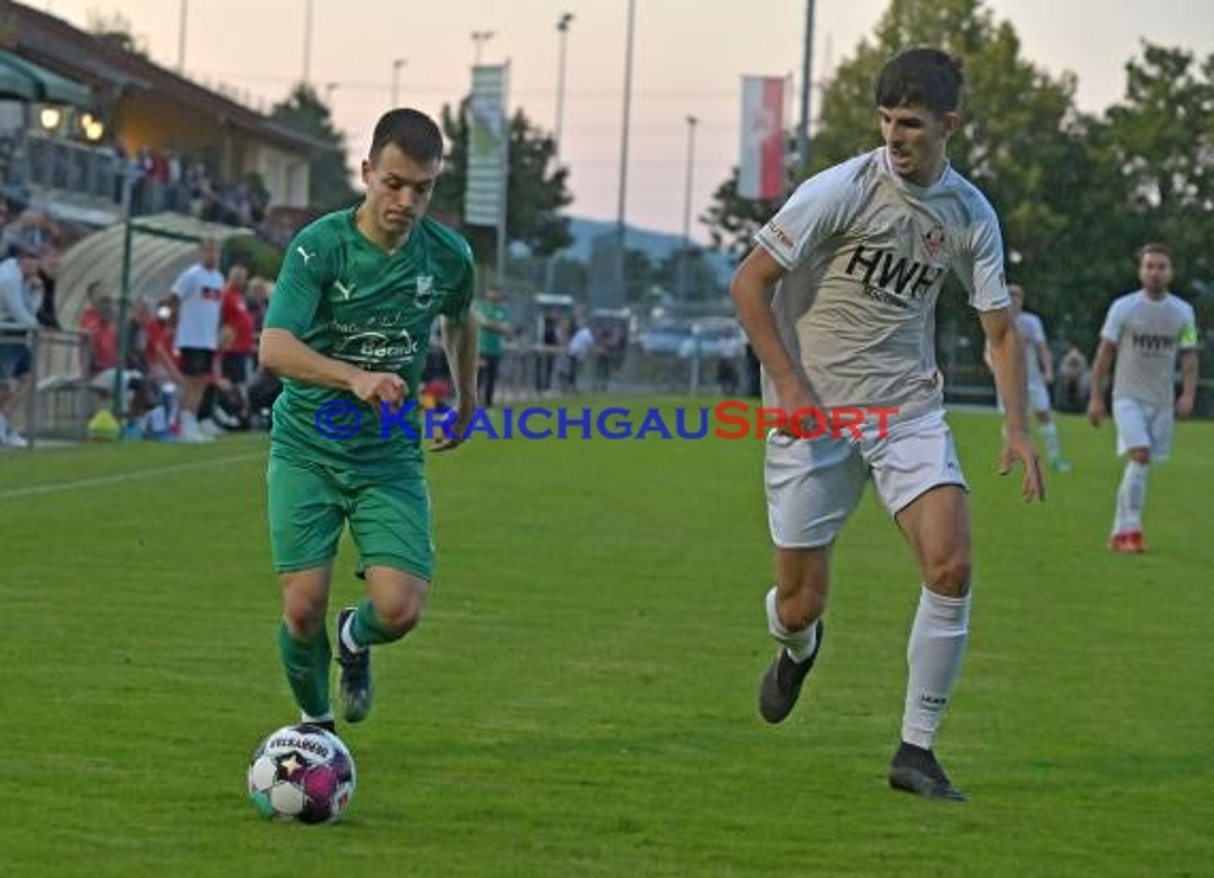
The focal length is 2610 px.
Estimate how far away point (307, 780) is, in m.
7.434
